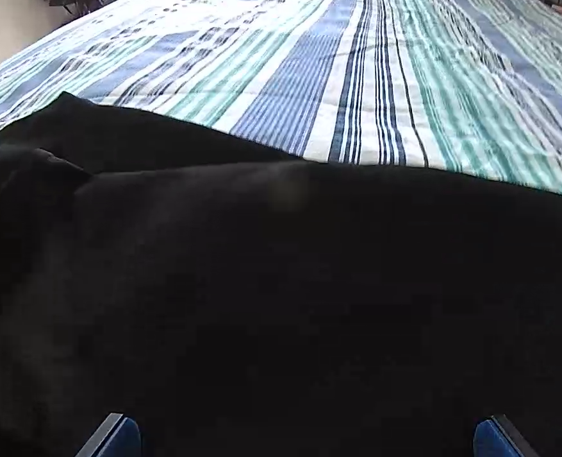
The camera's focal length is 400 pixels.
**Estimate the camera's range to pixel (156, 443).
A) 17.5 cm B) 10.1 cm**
B)

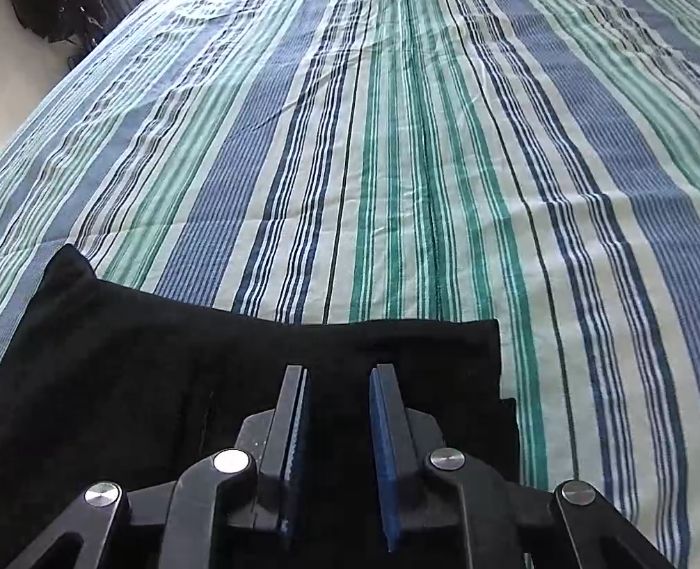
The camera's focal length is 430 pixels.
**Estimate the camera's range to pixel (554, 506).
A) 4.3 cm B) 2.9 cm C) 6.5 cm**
C)

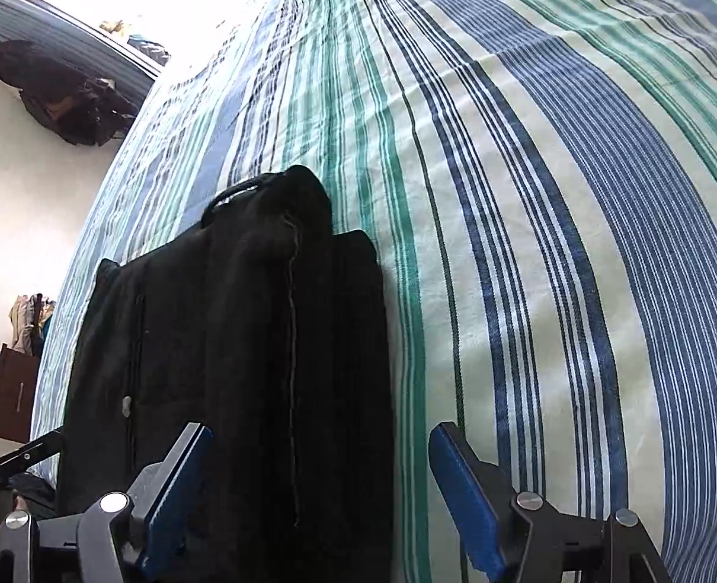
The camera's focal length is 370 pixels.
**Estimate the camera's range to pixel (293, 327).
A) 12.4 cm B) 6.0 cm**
A)

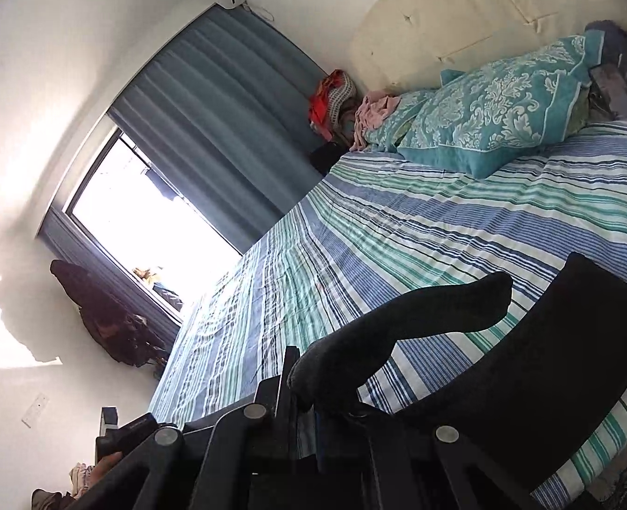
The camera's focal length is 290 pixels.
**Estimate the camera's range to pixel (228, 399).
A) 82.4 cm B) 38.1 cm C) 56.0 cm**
C)

